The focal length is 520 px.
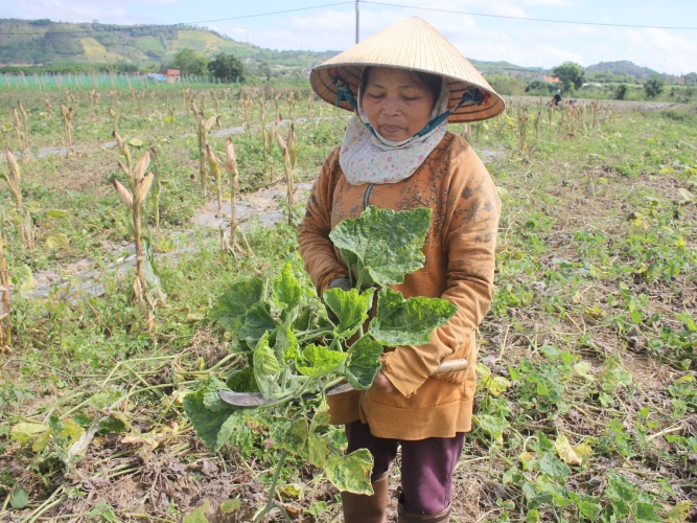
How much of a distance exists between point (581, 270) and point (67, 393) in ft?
10.9

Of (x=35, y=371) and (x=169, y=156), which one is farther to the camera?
(x=169, y=156)

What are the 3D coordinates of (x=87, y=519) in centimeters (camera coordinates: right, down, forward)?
(-89, 87, 179)

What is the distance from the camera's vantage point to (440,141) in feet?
4.20

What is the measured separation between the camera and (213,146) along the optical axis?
8.58m

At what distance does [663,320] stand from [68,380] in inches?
132

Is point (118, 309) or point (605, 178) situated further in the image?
point (605, 178)

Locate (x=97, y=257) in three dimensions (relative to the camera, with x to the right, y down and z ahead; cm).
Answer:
(-192, -3, 402)

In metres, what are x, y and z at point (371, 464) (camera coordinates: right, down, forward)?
(0.05, 0.41, 1.06)

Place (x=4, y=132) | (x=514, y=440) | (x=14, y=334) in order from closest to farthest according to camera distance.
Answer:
(x=514, y=440)
(x=14, y=334)
(x=4, y=132)

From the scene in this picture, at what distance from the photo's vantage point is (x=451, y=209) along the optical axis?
3.99 ft

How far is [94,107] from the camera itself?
15.9m

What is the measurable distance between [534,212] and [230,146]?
10.1ft

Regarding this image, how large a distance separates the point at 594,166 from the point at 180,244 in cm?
595

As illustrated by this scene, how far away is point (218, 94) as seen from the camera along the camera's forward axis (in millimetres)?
23046

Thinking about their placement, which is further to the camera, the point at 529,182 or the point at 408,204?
the point at 529,182

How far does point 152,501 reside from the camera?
1.90 metres

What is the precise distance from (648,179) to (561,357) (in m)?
5.28

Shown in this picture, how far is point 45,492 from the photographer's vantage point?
6.30ft

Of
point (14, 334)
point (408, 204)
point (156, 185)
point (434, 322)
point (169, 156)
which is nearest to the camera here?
point (434, 322)

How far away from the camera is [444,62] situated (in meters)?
1.21

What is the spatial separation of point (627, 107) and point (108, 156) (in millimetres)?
21734

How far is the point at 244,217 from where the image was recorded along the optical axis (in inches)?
210
